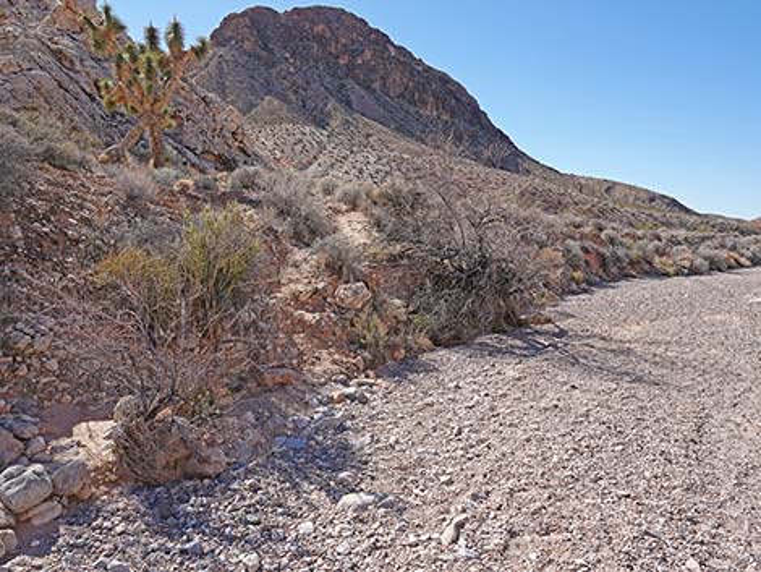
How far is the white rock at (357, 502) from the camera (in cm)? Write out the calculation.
Edges: (337, 503), (377, 500)
Real size ~ 27.2 cm
Size in the image = sqrt((377 - 337)**2 + (503 - 500)**2) = 40 px
Focal length ~ 530 px
Depth = focal length * real size / size in the image = 530 * 27.2 / 40 = 360.4 cm
